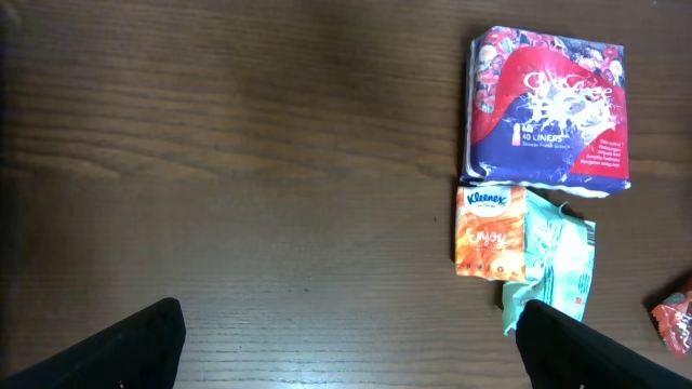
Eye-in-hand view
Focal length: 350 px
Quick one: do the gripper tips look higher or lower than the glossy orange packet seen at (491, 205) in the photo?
The gripper tips are lower in the photo.
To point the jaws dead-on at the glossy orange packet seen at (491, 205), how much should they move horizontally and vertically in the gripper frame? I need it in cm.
Aligning the claw with the glossy orange packet seen at (491, 205) in gripper coordinates takes 11.4 cm right and 5.9 cm down.
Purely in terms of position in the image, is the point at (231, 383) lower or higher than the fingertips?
The point at (231, 383) is lower in the image.
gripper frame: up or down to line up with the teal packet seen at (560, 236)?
In the gripper's own frame, pointing straight at the teal packet seen at (560, 236) requires the gripper to move down.
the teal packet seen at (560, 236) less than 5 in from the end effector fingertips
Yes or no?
no
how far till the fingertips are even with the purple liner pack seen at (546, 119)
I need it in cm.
Around 19.2 cm to go.
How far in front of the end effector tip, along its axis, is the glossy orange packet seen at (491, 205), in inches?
7.0 in from the fingertips.
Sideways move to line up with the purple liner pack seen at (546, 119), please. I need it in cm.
Roughly 15.0 cm right for the purple liner pack seen at (546, 119).
